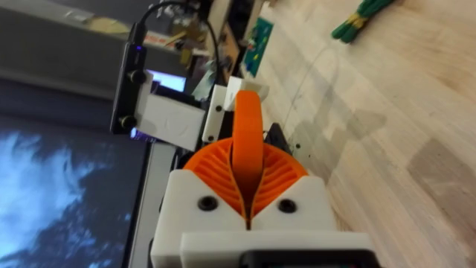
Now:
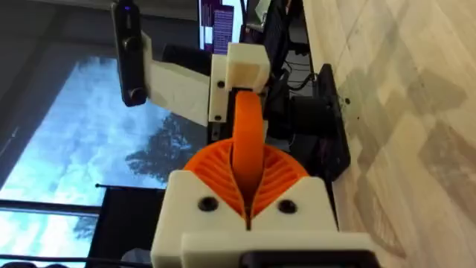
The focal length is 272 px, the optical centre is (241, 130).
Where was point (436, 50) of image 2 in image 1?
[362, 96]
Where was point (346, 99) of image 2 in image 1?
[297, 144]
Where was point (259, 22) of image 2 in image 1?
hidden
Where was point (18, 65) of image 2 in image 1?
out of view
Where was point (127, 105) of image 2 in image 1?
[116, 132]
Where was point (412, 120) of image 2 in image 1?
[353, 144]
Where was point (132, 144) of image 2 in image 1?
[29, 230]
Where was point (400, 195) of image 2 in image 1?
[354, 200]
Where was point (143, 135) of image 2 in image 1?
[47, 219]
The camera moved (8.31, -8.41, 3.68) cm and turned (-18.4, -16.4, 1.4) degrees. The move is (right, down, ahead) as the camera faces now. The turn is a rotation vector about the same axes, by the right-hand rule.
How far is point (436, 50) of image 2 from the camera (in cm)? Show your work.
Same point in image 1: (362, 96)
Lens distortion: small
With the camera's turn undone = (362, 96) rotated by (18.4, 16.4, -1.4) degrees = (493, -25)
Parallax in y = -25 - 50 = -75 px
Pixels from centre = -25 - 130 = -155 px
Depth = (focal length * move down - pixels from centre * move ahead) / parallax = (272 * (-8.41) - (-155) * 3.68) / (-75) = (-2287.52 - (-570.4)) / (-75) = -1717.12 / (-75) = 22.9 cm
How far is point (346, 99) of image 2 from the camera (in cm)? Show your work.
Same point in image 1: (297, 144)
Lens distortion: small
With the camera's turn undone = (297, 144) rotated by (18.4, 16.4, -1.4) degrees = (390, 48)
Parallax in y = 48 - 99 = -51 px
Pixels from centre = 48 - 130 = -82 px
Depth = (focal length * move down - pixels from centre * move ahead) / parallax = (272 * (-8.41) - (-82) * 3.68) / (-51) = (-2287.52 - (-301.76)) / (-51) = -1985.76 / (-51) = 38.9 cm
